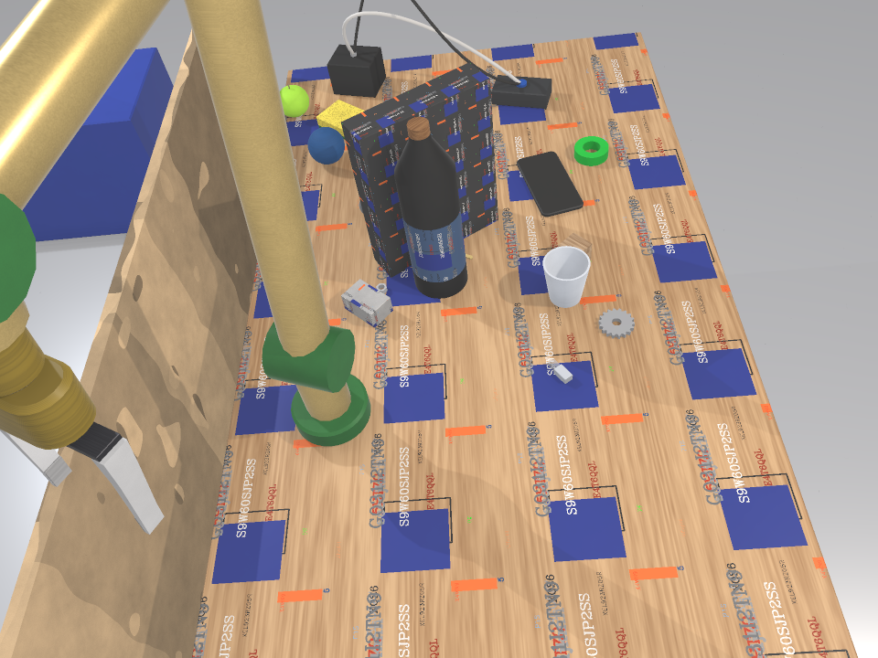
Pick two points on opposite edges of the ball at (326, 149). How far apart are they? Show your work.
True size ≈ 6.7 cm
Endpoints: (326, 127), (326, 164)
Apparent size = 164 - 127 = 37 px
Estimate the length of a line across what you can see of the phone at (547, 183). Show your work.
True size ≈ 7.7 cm
Endpoints: (530, 193), (567, 174)
Apparent size = √((567 - 530)² + (193 - 174)²) = 42 px
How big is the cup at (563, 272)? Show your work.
True size ≈ 9.0 cm
Endpoints: (555, 303), (571, 247)
Apparent size = √((571 - 555)² + (303 - 247)²) = 58 px
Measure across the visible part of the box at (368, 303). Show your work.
True size ≈ 7.5 cm
Endpoints: (348, 290), (387, 316)
Apparent size = √((387 - 348)² + (316 - 290)²) = 47 px
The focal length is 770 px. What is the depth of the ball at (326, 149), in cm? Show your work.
Depth = focal length × true size / apparent size = 770 × 6.7 / 37 = 139.4 cm
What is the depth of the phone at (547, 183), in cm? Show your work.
Depth = focal length × true size / apparent size = 770 × 7.7 / 42 = 141.2 cm
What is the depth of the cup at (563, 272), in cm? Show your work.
Depth = focal length × true size / apparent size = 770 × 9.0 / 58 = 119.5 cm
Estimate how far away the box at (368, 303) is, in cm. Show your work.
Depth = focal length × true size / apparent size = 770 × 7.5 / 47 = 122.9 cm
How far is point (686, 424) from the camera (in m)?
1.054
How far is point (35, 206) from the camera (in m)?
2.258
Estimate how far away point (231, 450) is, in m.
1.104
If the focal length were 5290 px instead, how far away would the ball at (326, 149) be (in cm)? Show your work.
Depth = focal length × true size / apparent size = 5290 × 6.7 / 37 = 957.9 cm
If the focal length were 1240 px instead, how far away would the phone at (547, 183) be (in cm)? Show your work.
Depth = focal length × true size / apparent size = 1240 × 7.7 / 42 = 227.3 cm
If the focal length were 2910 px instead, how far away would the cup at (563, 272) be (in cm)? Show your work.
Depth = focal length × true size / apparent size = 2910 × 9.0 / 58 = 451.6 cm
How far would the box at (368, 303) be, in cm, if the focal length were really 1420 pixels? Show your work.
Depth = focal length × true size / apparent size = 1420 × 7.5 / 47 = 226.6 cm
